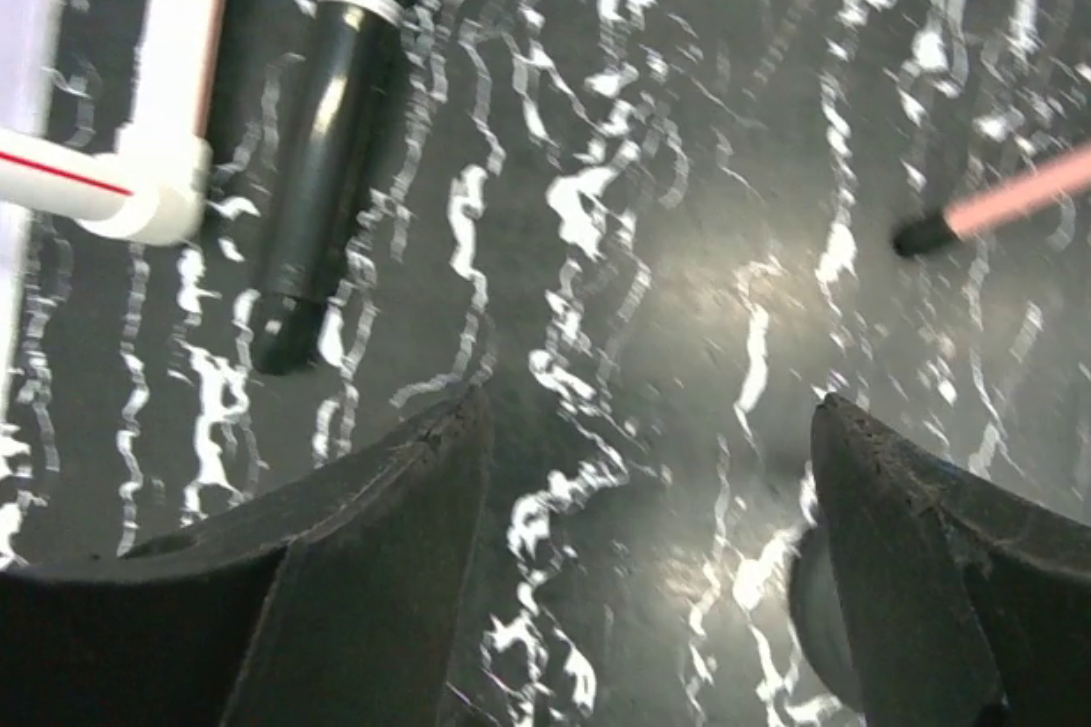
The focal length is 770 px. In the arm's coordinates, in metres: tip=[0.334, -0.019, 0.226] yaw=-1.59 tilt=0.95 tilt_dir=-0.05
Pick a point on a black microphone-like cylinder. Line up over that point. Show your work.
Black microphone-like cylinder: at (341, 110)
Spot straight below the gripper: (635, 382)
Error right in the image ≈ -0.131 m
Error up in the image ≈ 0.120 m
Image right, in the arm's axes = (cos(yaw), sin(yaw)) = (cos(-1.59), sin(-1.59)) = (-0.019, -1.000)
Image up, in the arm's axes = (-sin(yaw), cos(yaw)) = (1.000, -0.019)
Move = error right * image right + error up * image up = -0.131 * (-0.019, -1.000) + 0.120 * (1.000, -0.019) = (0.122, 0.129) m
Goal = tip + move = (0.334, -0.019) + (0.122, 0.129) = (0.456, 0.110) m
Length of the move = sqrt(0.122^2 + 0.129^2) = 0.178 m
Already lined up (within 0.02 m)? 0.178 >= 0.02, so no
